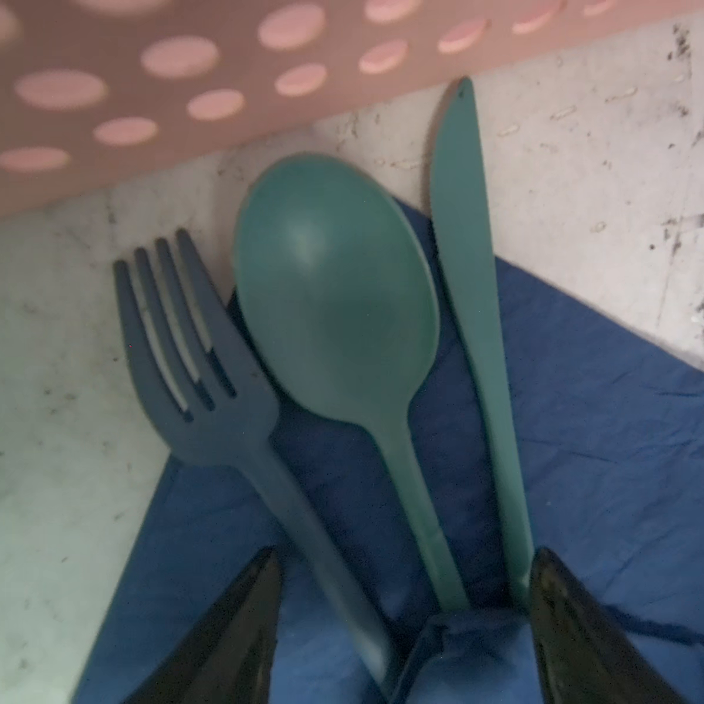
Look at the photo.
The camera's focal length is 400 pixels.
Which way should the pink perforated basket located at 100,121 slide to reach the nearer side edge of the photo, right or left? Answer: left
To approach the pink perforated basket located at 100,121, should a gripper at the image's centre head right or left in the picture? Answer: left
